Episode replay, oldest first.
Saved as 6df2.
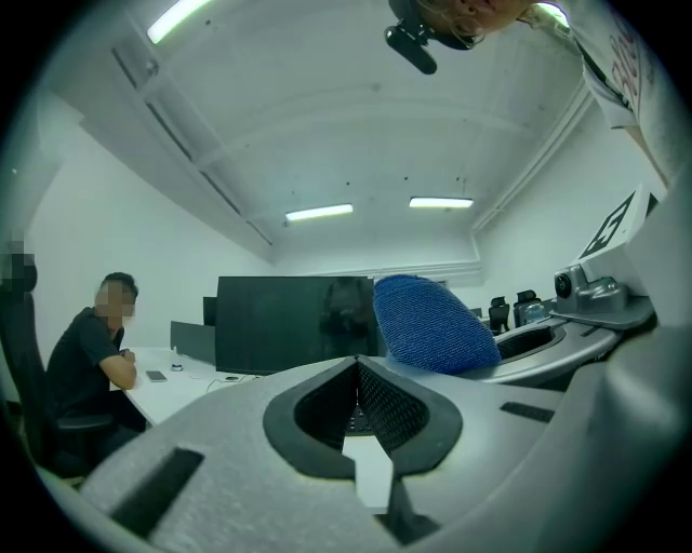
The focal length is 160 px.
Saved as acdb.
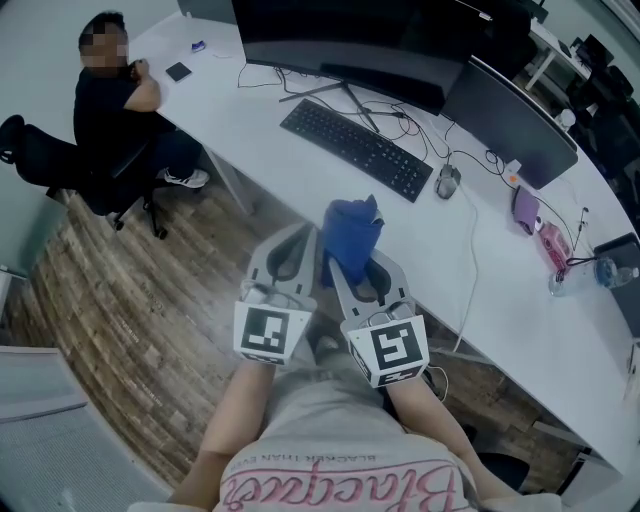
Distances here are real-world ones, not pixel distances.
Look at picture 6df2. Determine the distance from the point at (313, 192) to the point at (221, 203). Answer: I get 1.79 m.
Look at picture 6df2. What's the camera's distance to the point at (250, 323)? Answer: Depth: 0.52 m.
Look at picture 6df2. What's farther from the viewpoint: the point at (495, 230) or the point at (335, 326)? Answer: The farther one is the point at (495, 230).
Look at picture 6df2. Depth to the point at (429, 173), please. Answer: 2.48 m or so.
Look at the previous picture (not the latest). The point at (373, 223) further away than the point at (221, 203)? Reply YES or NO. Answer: YES.
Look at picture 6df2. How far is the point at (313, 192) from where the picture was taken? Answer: Estimated at 2.93 m.
